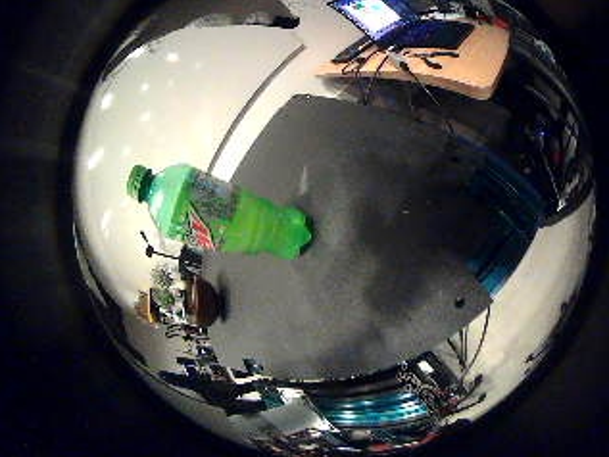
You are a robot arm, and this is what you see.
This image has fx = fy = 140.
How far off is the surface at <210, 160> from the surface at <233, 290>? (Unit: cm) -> About 74.8 centimetres.
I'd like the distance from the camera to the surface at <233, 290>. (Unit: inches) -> About 15.2 inches.
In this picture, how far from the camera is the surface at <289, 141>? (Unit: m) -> About 0.353 metres.
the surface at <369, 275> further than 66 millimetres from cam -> Yes.
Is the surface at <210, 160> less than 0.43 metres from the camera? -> No.
